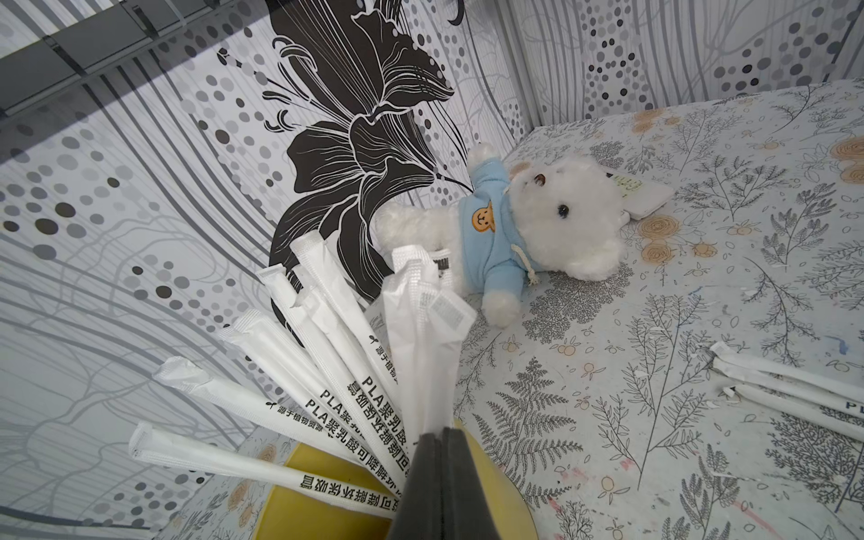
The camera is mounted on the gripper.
<question>From the gripper camera's point of view, where exactly is the teddy? Please answer with x, y, z in metres using the axes x right, y down, z forward.</question>
<answer>0.104, -0.049, 0.323</answer>
